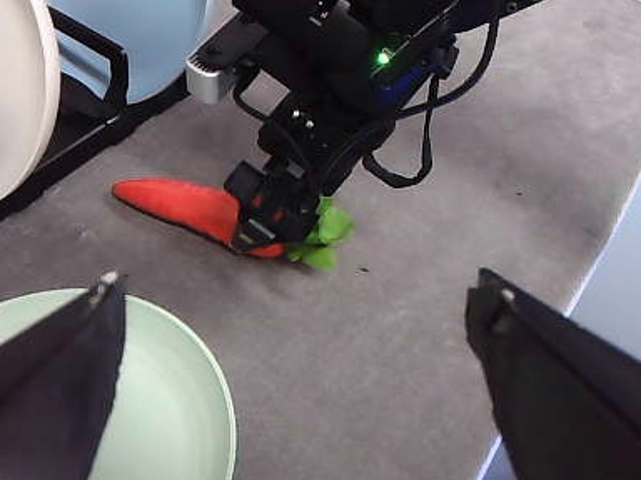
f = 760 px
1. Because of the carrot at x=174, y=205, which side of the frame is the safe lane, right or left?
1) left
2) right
2
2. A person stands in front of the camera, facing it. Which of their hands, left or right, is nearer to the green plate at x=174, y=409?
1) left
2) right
2
